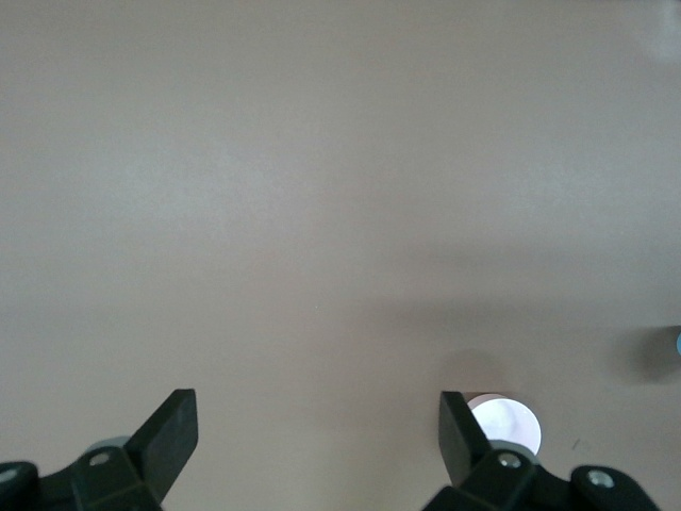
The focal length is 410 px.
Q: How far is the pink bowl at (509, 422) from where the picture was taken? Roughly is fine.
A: about 600 millimeters
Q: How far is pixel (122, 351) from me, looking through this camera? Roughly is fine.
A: about 618 millimeters
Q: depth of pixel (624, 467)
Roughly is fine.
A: about 641 millimeters
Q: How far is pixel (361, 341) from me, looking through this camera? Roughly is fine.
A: about 618 millimeters
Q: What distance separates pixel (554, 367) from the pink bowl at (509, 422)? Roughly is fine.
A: about 110 millimeters
